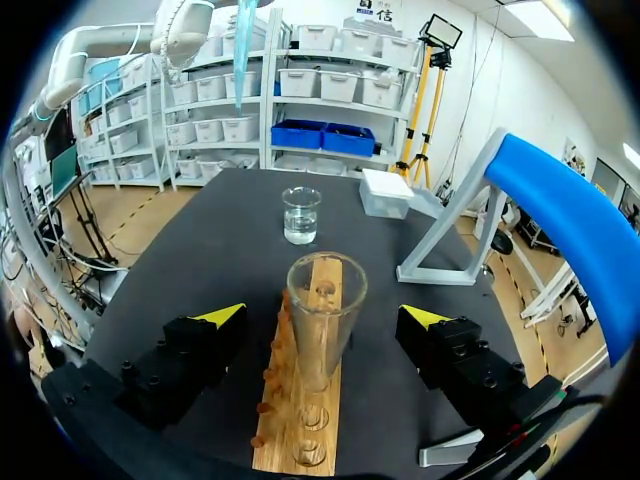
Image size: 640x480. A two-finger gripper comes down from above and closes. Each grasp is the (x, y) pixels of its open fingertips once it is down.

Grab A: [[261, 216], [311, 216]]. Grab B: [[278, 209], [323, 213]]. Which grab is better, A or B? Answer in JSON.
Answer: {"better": "B", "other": "finger_hits_object"}

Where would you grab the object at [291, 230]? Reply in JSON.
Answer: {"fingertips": [[276, 210], [325, 212]]}

